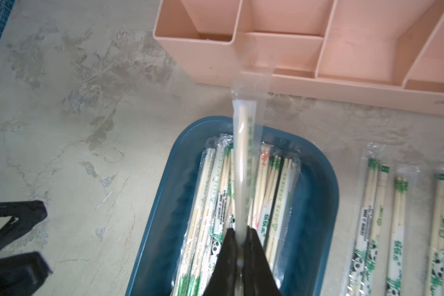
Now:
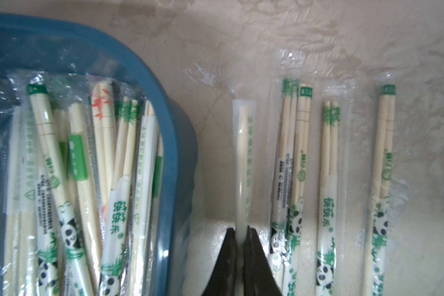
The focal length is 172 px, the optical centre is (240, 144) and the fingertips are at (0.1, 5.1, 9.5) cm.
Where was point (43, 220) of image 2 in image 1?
[220, 215]
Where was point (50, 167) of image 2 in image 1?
[230, 187]
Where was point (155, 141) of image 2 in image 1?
[290, 183]
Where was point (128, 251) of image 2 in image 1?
[266, 245]
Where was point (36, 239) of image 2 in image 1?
[214, 226]
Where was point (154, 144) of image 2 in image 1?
[290, 184]
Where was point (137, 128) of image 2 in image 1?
[279, 173]
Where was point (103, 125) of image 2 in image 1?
[264, 169]
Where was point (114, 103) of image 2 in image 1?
[270, 158]
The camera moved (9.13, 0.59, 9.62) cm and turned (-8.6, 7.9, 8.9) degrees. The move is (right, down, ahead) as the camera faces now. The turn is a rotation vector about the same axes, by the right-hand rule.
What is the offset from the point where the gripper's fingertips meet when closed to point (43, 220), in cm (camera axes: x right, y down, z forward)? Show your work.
Match in image 1: (220, 215)
Lens distortion: small
With the camera's turn undone = (220, 215) rotated by (8.6, -7.9, -8.9) degrees = (206, 191)
Parallax in x = 206 − 43 = 163 px
Pixels from centre = 206 − 240 = -34 px
Depth = (focal length × move right − pixels from centre × move ahead) ÷ parallax = (172 × 9.13 − (-34) × 9.62) ÷ 163 = (1570.36 − (-327.08)) ÷ 163 = 1897.44 ÷ 163 = 11.6 cm
Right of the camera ≈ -13.4 cm
Down from the camera ≈ 4.8 cm
Offset = (right, down, depth) − fingertips = (-13.4, 4.8, 11.6) − (0.1, 5.1, 9.5) = (-13.5, -0.3, 2.1) cm
Would the fingertips close on that exact spot? no
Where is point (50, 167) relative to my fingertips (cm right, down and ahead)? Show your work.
Match in image 1: (230, 187)
Lens distortion: small
With the camera's turn undone = (230, 187) rotated by (8.6, -7.9, -8.9) degrees = (211, 164)
Parallax in x = 211 − 50 = 161 px
Pixels from centre = 211 − 240 = -29 px
Depth = (focal length × move right − pixels from centre × move ahead) ÷ parallax = (172 × 9.13 − (-29) × 9.62) ÷ 161 = (1570.36 − (-278.98)) ÷ 161 = 1849.34 ÷ 161 = 11.5 cm
Right of the camera ≈ -12.8 cm
Down from the camera ≈ 1.4 cm
Offset = (right, down, depth) − fingertips = (-12.8, 1.4, 11.5) − (0.1, 5.1, 9.5) = (-12.9, -3.7, 2.0) cm
Would the fingertips close on that exact spot? no
